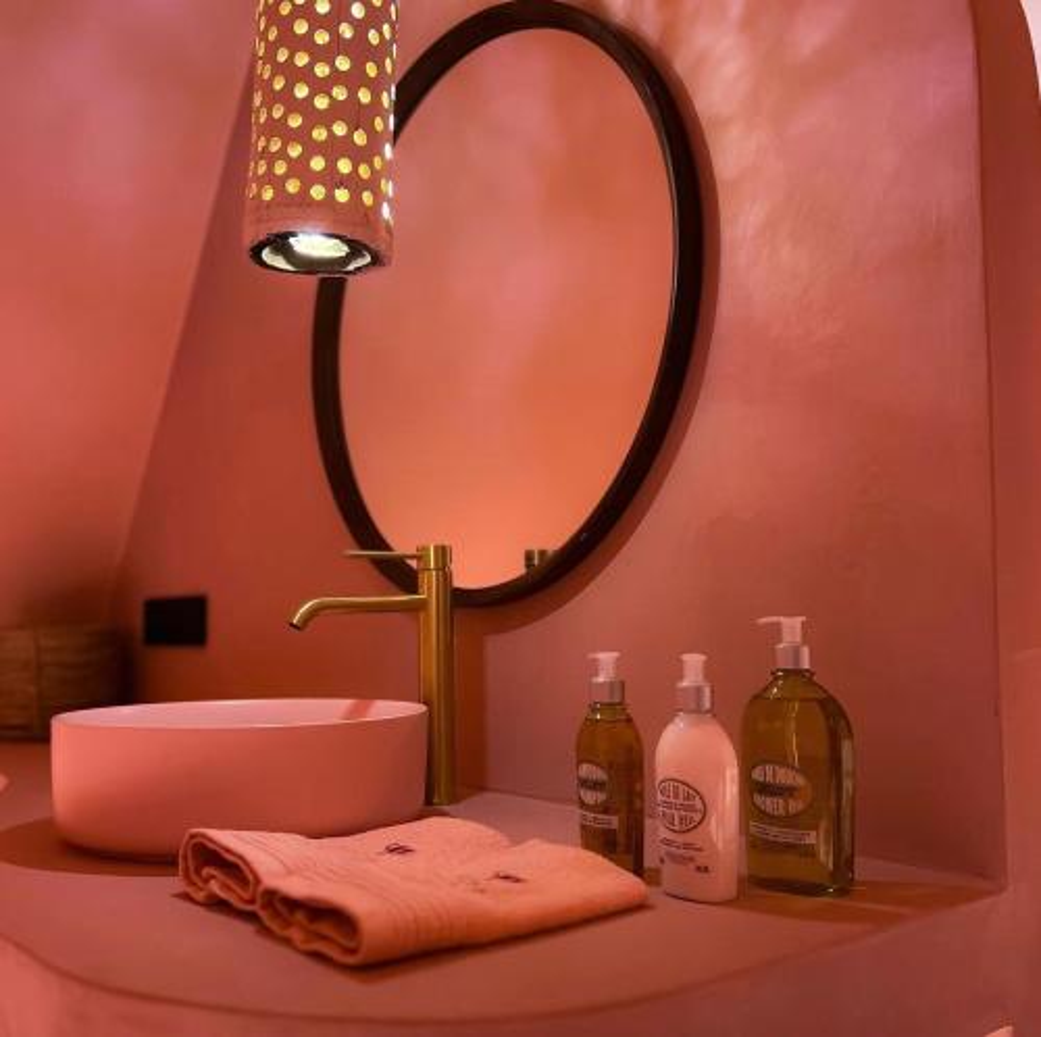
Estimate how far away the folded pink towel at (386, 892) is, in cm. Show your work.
Opposite edges: (200, 903), (638, 877)
Physical size ≈ 29.3 cm
Size in the image = √((638 − 200)² + (903 − 877)²) = 439 px
Focal length ≈ 1140 px
Depth = focal length × physical size ÷ size in the image = 1140 × 29.3 ÷ 439 = 76.1 cm
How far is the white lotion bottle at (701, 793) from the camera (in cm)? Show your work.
Opposite edges: (696, 653), (696, 901)
Physical size ≈ 17.7 cm
Size in the image = 901 − 653 = 248 px
Depth = focal length × physical size ÷ size in the image = 1140 × 17.7 ÷ 248 = 81.4 cm
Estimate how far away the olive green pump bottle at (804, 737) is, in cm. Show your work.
Opposite edges: (799, 615), (797, 891)
Physical size ≈ 20.0 cm
Size in the image = √((799 − 797)² + (891 − 615)²) = 276 px
Depth = focal length × physical size ÷ size in the image = 1140 × 20.0 ÷ 276 = 82.6 cm
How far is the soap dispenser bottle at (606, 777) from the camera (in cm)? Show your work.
Opposite edges: (606, 651), (611, 861)
Physical size ≈ 16.8 cm
Size in the image = √((611 − 606)² + (861 − 651)²) = 210 px
Depth = focal length × physical size ÷ size in the image = 1140 × 16.8 ÷ 210 = 91.2 cm
